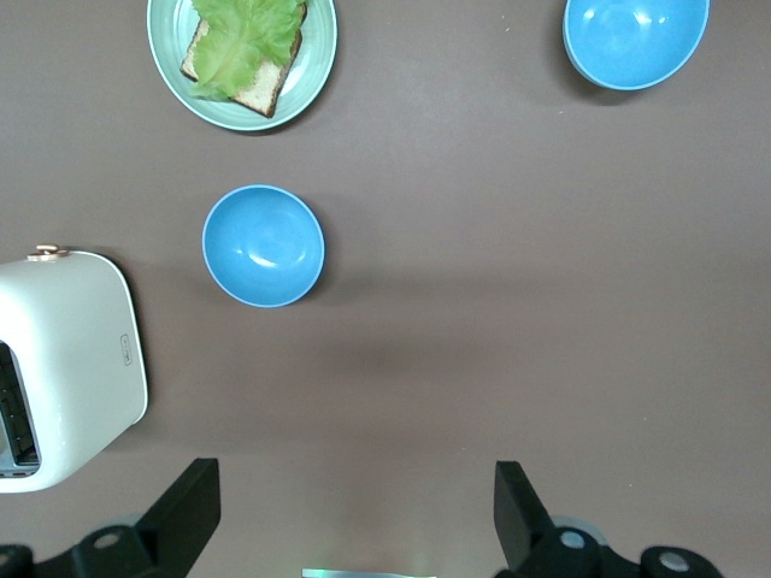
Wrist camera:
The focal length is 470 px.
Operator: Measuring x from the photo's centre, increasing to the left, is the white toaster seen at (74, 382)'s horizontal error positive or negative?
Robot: positive
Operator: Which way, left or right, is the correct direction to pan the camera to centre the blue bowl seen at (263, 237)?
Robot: left
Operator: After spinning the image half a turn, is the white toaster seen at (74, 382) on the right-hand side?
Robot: yes
